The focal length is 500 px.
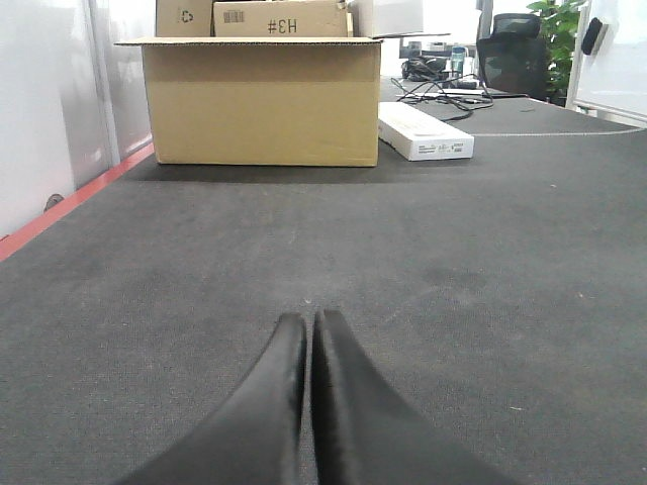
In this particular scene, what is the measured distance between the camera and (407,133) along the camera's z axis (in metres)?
1.11

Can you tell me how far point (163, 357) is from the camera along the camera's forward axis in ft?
1.27

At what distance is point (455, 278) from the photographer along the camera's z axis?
54.3 centimetres

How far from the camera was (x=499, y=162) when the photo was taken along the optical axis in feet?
3.42

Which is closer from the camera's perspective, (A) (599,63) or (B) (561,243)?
(B) (561,243)

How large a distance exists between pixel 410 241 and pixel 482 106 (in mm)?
1345

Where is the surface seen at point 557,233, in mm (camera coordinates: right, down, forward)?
(318, 17, 663)

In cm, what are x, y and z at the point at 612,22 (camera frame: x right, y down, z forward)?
(91.9, -61.6, 156.6)

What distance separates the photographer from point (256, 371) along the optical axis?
0.287 ft

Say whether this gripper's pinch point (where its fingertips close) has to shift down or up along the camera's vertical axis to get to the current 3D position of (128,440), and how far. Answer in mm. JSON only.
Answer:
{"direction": "down", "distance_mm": 113}

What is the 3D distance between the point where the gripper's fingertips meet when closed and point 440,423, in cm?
26.1

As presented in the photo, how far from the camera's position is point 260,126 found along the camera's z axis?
0.83 metres

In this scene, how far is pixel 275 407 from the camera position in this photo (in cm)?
7.9

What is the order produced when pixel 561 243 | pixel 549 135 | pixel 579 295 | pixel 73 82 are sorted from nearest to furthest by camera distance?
pixel 579 295 → pixel 561 243 → pixel 73 82 → pixel 549 135

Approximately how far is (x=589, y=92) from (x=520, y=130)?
0.51 meters

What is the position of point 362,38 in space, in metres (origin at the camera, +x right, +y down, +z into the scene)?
(0.080, -0.309, 0.851)

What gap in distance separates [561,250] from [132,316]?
1.612 feet

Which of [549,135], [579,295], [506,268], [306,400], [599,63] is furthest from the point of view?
[599,63]

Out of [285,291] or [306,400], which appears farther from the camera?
[285,291]

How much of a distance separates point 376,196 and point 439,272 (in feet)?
0.95

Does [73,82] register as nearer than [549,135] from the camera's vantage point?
Yes

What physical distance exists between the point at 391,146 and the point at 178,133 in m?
0.52

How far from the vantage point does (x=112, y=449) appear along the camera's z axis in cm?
32.2

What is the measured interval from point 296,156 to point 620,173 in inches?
24.11

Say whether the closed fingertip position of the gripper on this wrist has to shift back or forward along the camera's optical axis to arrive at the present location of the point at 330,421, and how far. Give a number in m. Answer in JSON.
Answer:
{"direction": "back", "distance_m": 0.039}

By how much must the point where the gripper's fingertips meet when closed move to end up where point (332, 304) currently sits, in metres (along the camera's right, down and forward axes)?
(0.016, 0.053, 0.373)

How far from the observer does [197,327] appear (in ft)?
1.56
